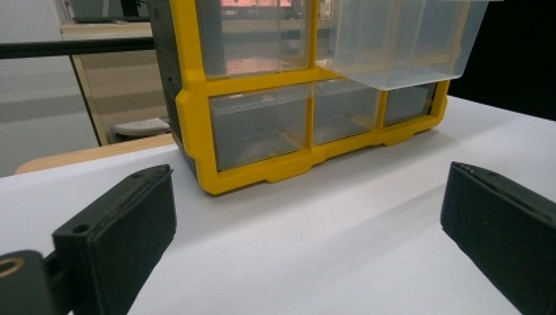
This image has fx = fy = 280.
The camera is separated from the spot at (361, 126) by 38.5 centimeters.
A string stretched from the spot at (467, 137) to the cabinet near (262, 124) would measure 34.2 centimeters.
Ranking the cabinet near (262, 124) and the spot at (467, 223) by depth, the farther comes out as the cabinet near (262, 124).
The camera is separated from the spot at (467, 137) by 44.0 centimeters.
The actual distance between the spot at (135, 53) and the spot at (412, 242) is close to 133.5 centimeters.
Relative to the camera, the spot at (412, 242) sits at a depth of 24.1 centimeters.
The spot at (226, 227) is at a depth of 25.9 centimeters.
